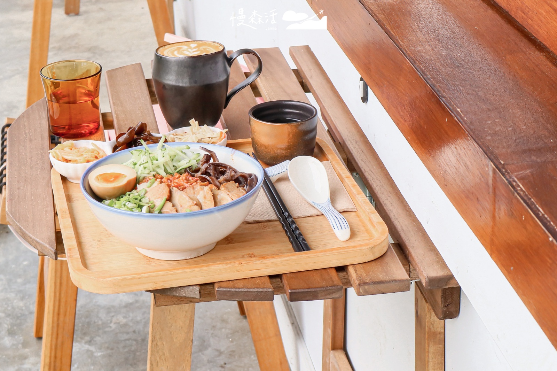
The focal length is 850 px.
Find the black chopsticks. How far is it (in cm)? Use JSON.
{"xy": [283, 214], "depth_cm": 93.8}
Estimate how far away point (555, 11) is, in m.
0.81
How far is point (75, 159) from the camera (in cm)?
101.9
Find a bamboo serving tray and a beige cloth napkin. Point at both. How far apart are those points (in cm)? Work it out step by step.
Bamboo serving tray: at (227, 255), depth ≈ 87.4 cm
Beige cloth napkin: at (297, 200), depth ≈ 97.8 cm
Gap in the image plane ≈ 9.3 cm
Depth gap = 97.8 - 87.4 = 10.4 cm
Straight-line distance = √(gap in the image plane² + depth gap²) = √(9.3² + 10.4²) = 14.0 cm
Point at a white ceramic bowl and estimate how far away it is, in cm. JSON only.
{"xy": [176, 225], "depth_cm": 82.0}
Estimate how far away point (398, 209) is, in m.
0.96
